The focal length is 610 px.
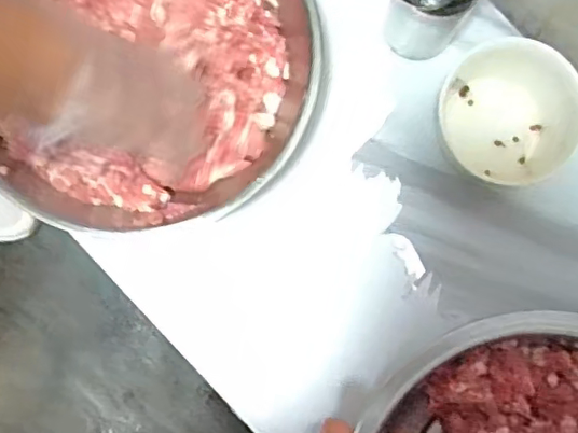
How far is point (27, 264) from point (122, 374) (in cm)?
22.9

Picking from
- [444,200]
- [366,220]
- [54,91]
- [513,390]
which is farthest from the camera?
[444,200]

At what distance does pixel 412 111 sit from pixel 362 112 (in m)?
0.04

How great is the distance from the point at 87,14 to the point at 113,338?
1.915 ft

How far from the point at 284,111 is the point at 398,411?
0.25 meters

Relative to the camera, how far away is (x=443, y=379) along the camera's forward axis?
464 millimetres

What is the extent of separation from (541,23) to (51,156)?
1.384 feet

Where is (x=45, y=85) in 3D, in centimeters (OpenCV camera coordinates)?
(-12.3, -6.6, 31.6)

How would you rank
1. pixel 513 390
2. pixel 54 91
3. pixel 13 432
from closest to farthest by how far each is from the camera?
pixel 54 91 → pixel 513 390 → pixel 13 432

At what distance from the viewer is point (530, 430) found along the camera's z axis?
0.46 meters

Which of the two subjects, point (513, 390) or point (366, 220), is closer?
point (513, 390)

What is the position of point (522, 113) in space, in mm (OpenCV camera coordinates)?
(194, -85, 509)

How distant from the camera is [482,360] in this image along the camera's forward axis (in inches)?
17.90

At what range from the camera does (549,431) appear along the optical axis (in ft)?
1.48

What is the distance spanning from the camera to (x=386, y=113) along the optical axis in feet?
1.72

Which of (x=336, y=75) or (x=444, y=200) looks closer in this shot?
(x=336, y=75)

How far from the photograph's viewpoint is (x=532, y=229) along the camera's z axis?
61.1 centimetres

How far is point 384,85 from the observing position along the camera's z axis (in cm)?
52.6

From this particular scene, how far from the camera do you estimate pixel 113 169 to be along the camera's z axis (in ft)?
1.56

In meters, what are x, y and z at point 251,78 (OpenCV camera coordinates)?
(-0.029, -0.108, 0.483)

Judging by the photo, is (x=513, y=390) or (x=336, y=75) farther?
(x=336, y=75)

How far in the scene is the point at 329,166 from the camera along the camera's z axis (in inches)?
20.62

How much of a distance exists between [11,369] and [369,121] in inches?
28.75
